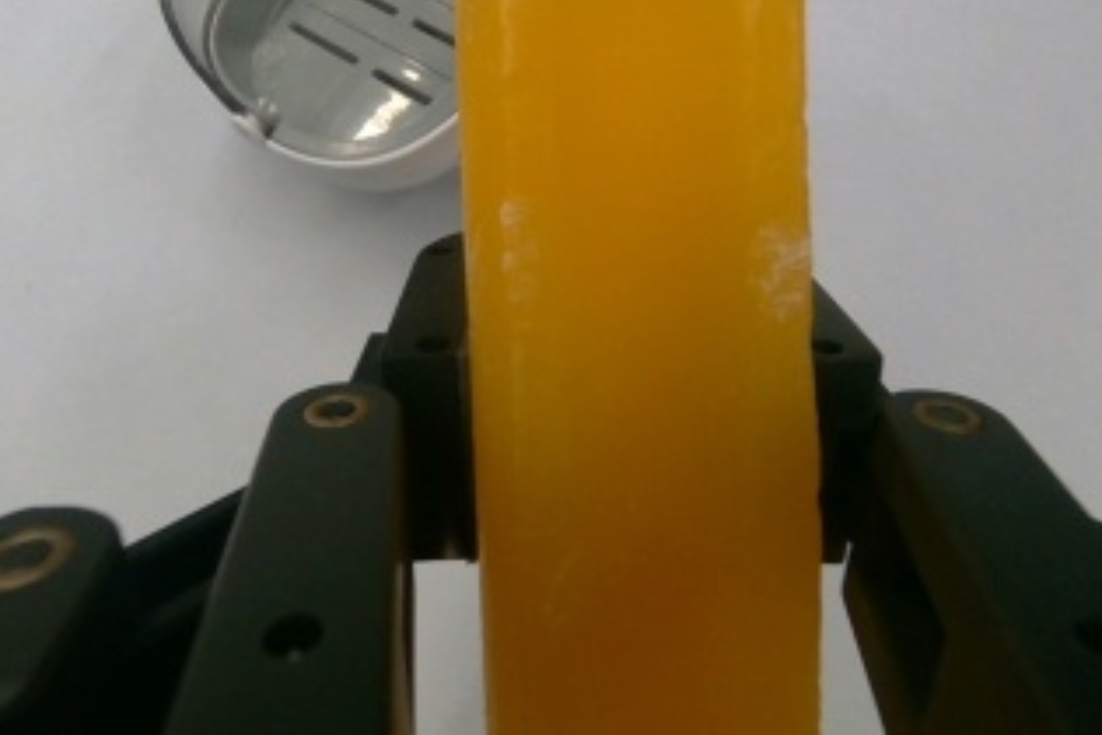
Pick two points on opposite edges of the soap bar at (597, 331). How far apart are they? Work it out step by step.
Actual size ≈ 3.4 cm
Endpoints: (470, 336), (809, 325)
Size in the image = √((809 − 470)² + (336 − 325)²) = 339 px
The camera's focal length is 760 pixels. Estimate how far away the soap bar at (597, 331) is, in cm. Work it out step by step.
Distance = focal length × actual size / size in the image = 760 × 3.4 / 339 = 7.6 cm
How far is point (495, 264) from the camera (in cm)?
7.4
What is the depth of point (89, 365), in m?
0.22
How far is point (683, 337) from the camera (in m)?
0.07
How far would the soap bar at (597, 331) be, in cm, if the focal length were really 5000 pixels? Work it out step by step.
Distance = focal length × actual size / size in the image = 5000 × 3.4 / 339 = 50.1 cm
